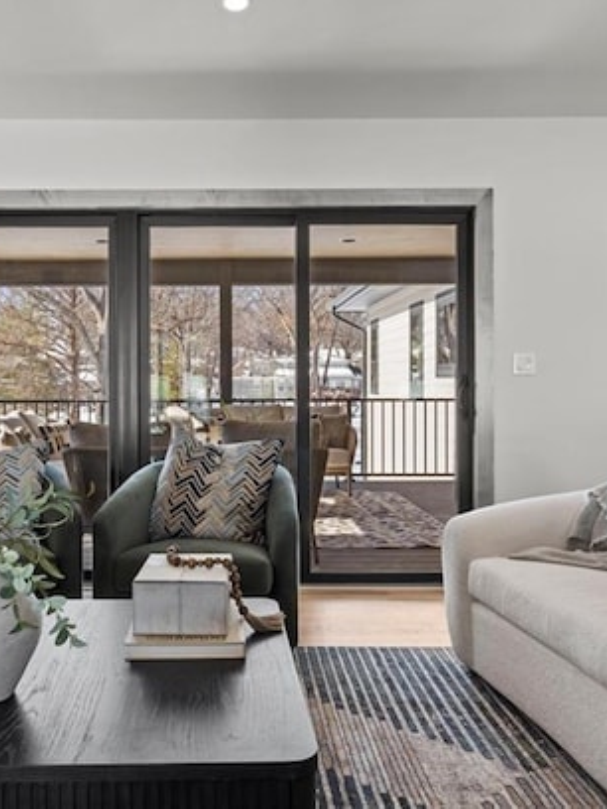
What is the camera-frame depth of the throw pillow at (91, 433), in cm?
428.1
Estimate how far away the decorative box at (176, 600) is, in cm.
192.4
